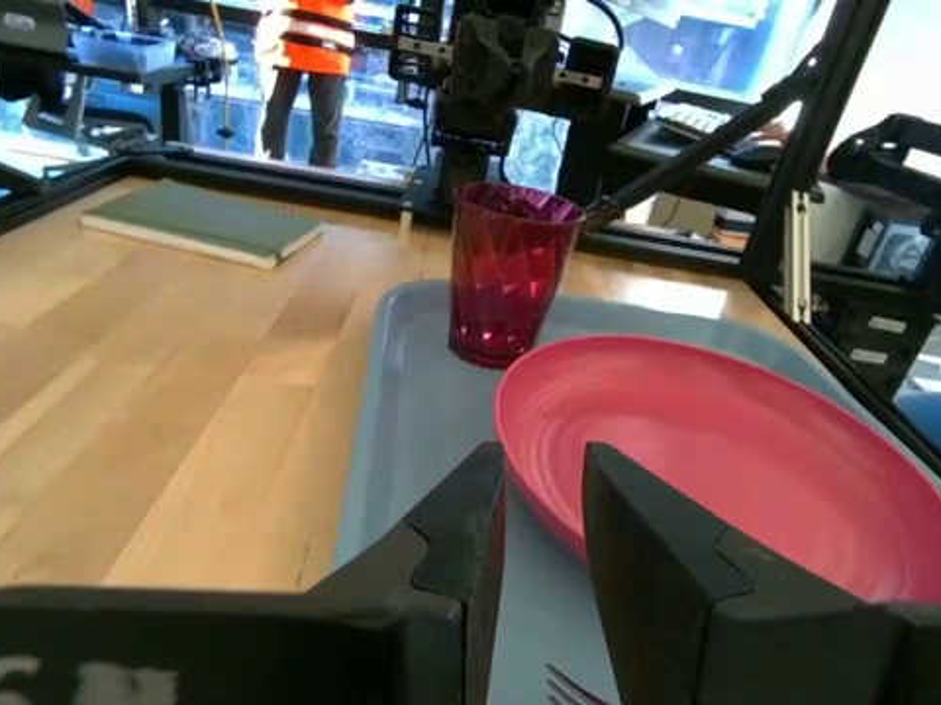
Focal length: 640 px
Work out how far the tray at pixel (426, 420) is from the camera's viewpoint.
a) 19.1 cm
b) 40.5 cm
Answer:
b) 40.5 cm
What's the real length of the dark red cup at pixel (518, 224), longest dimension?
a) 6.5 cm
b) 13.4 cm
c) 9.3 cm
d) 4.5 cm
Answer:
b) 13.4 cm
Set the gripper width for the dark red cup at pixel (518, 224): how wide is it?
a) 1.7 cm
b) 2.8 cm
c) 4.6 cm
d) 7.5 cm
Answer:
d) 7.5 cm
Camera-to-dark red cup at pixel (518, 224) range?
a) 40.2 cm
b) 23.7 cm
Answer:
a) 40.2 cm
